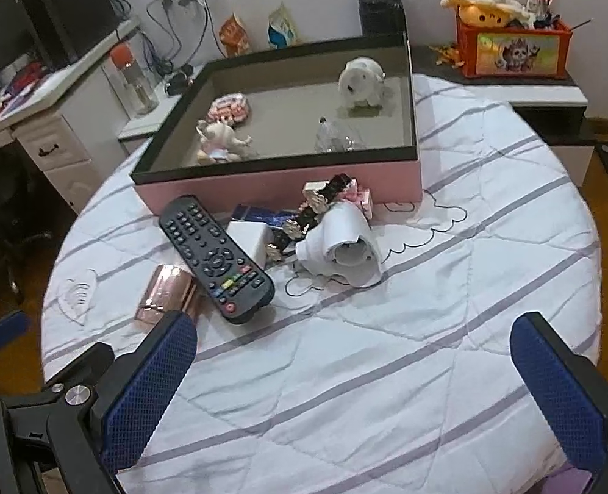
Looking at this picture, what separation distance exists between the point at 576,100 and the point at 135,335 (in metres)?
1.092

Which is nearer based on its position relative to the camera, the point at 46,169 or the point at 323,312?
the point at 323,312

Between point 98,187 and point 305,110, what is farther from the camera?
point 98,187

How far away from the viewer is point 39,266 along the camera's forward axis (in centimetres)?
156.6

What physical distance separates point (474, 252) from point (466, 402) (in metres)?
0.116

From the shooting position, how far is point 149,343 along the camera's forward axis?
0.094 meters

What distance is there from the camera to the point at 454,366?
220 millimetres

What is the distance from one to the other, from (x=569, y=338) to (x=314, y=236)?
0.640ft

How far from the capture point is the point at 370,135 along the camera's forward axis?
0.372m

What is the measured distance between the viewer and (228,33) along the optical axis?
3.483ft

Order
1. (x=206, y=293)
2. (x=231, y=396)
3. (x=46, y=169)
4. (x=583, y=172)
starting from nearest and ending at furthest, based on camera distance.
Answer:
(x=231, y=396)
(x=206, y=293)
(x=583, y=172)
(x=46, y=169)

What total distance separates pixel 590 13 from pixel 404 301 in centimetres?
130.0

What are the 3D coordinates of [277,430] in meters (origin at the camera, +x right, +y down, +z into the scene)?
(-0.020, 0.121, 0.227)

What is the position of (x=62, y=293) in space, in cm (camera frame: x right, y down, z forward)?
(-26.9, 5.7, 35.3)

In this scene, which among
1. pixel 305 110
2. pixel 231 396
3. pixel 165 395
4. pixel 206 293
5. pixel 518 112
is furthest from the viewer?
pixel 518 112

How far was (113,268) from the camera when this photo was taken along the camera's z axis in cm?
35.5

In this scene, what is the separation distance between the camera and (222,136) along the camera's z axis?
14.94 inches

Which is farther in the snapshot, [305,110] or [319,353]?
[305,110]

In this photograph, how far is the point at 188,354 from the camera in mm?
108

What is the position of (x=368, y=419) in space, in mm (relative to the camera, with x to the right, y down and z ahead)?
(37, 109, 216)

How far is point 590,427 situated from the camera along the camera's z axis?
56 millimetres

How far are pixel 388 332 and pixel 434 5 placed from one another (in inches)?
44.60

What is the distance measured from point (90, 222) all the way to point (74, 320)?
13.6 centimetres
